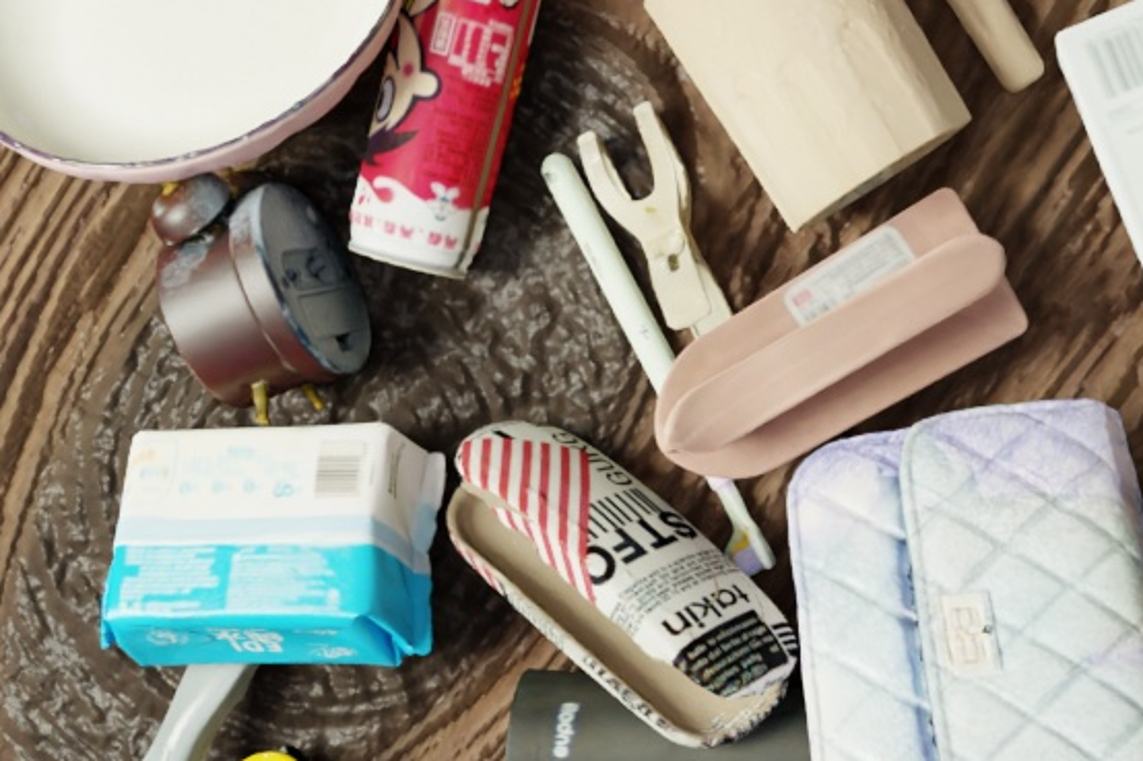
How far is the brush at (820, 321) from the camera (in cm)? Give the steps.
Edges: (658, 440), (1003, 248)
True size across the view ≈ 15.0 cm
Size in the image = sqrt((1003 - 658)^2 + (440 - 248)^2) = 395 px
Focal length ≈ 1890 px
Distance = focal length * true size / size in the image = 1890 * 15.0 / 395 = 71.8 cm
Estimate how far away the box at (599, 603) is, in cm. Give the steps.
Edges: (462, 440), (769, 713)
True size across the view ≈ 16.4 cm
Size in the image = sqrt((769 - 462)^2 + (713 - 440)^2) = 411 px
Distance = focal length * true size / size in the image = 1890 * 16.4 / 411 = 75.4 cm
